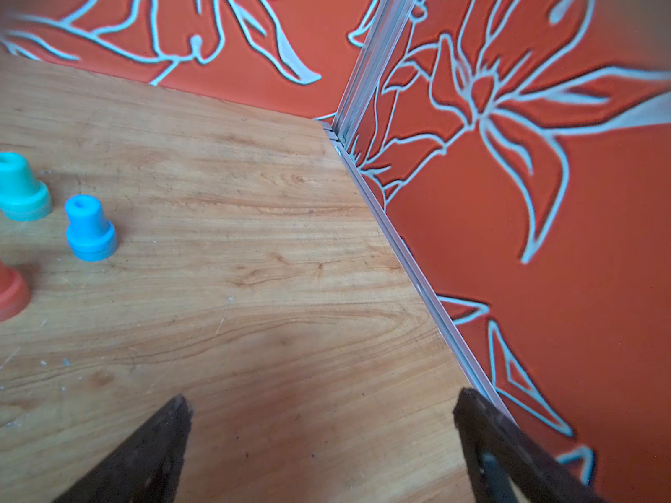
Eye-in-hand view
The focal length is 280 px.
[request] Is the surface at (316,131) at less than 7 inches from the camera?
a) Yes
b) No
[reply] b
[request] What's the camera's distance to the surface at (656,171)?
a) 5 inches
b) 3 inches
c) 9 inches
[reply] c
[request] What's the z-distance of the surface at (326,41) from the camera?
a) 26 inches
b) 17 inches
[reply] b
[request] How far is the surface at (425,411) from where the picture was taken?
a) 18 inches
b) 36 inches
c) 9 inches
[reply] c
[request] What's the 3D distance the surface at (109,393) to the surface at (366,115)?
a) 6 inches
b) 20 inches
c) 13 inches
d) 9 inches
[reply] b
